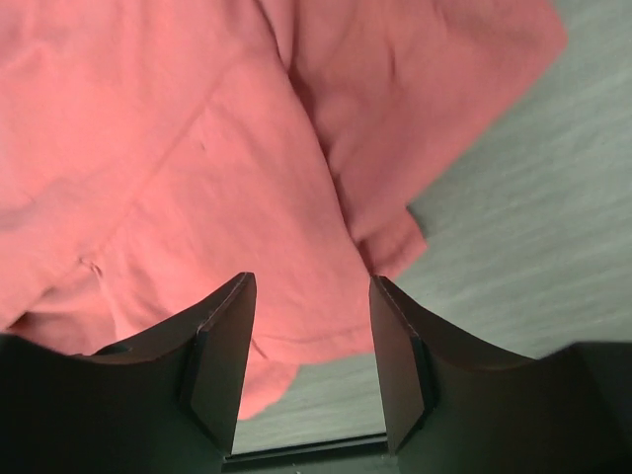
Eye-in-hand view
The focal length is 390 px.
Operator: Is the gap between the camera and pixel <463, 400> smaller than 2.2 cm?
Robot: No.
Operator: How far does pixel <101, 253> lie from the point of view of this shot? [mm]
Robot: The range from the camera to pixel <101, 253> is 283 mm.
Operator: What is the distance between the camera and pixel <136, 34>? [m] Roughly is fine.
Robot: Pixel <136, 34> has a depth from the camera of 0.21 m.
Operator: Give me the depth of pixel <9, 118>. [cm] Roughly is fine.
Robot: Looking through the camera, pixel <9, 118> is about 26 cm away.
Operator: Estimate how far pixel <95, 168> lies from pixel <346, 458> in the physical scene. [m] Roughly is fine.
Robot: As the crow flies, pixel <346, 458> to pixel <95, 168> is 0.27 m.
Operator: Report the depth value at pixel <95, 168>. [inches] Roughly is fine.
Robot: In this image, the depth of pixel <95, 168> is roughly 10 in.
